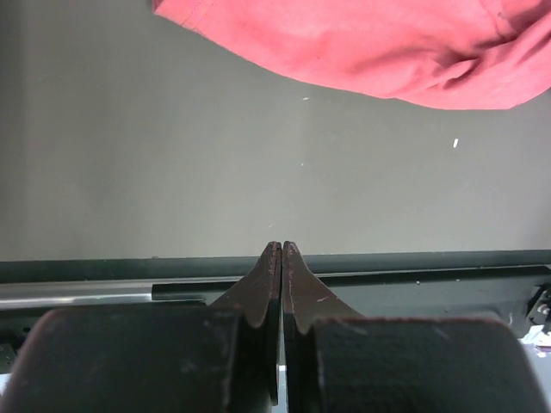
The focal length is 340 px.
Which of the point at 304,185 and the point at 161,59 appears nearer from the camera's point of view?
the point at 161,59

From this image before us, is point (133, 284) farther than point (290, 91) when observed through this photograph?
Yes

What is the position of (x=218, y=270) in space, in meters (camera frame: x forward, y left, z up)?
(0.310, 0.057, -0.059)

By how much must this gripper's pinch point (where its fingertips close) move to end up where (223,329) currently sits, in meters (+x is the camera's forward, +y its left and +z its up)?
(-0.115, 0.007, 0.007)

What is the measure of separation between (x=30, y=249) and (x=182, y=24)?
0.670ft

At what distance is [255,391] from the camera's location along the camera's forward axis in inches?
2.34

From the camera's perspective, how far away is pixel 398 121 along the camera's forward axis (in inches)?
10.43

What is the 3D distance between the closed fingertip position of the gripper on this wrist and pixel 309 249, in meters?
0.169

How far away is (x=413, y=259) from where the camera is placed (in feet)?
1.166

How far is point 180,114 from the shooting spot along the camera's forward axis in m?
0.228

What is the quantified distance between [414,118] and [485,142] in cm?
7.9

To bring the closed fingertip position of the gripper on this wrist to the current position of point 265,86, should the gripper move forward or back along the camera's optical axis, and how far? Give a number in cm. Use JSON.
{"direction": "forward", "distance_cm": 8.1}

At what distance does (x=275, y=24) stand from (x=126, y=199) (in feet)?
0.531

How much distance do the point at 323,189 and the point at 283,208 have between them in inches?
1.45

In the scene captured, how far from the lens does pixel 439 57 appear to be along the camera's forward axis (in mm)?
233

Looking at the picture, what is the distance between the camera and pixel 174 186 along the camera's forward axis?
0.254 meters

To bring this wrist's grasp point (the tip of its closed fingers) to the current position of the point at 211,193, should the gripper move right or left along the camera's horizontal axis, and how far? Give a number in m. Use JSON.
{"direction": "left", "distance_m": 0.055}

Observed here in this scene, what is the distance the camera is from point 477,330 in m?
0.032

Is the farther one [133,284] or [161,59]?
[133,284]

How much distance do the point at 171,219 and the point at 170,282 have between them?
0.242ft

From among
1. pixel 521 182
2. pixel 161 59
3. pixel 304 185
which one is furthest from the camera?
pixel 521 182

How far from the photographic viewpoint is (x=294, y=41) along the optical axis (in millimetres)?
213

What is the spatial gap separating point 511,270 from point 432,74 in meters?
0.302

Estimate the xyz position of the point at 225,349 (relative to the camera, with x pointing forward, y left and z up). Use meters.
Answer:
(0.035, 0.006, -0.015)

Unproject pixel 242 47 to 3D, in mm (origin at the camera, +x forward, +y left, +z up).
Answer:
(203, 23, 97)

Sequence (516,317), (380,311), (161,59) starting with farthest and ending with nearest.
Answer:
1. (516,317)
2. (380,311)
3. (161,59)

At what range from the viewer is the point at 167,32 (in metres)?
0.202
